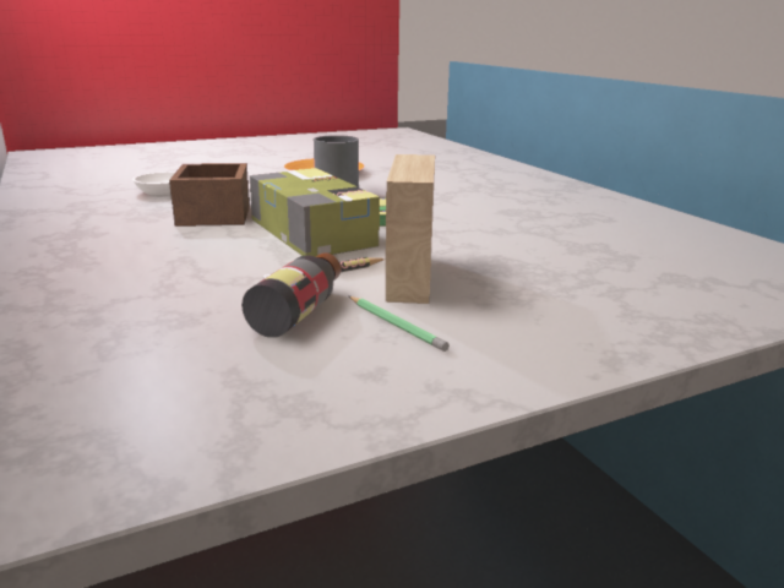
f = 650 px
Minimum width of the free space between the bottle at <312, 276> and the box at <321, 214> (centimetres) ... 8.5
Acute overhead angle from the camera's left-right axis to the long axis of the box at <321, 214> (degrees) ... 59
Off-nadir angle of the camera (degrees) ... 67
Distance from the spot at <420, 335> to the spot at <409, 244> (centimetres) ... 9.7
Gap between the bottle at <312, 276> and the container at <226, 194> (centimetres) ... 24.3
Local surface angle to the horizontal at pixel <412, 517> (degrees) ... 0
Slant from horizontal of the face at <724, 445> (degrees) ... 90
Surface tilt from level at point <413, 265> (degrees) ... 90
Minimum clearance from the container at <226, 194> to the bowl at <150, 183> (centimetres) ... 5.1
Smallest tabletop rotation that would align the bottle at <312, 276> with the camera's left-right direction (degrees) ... 69
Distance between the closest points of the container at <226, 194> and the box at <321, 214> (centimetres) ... 0.9
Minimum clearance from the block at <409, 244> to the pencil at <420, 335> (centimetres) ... 2.1
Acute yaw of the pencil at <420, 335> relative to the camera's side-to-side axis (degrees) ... 50
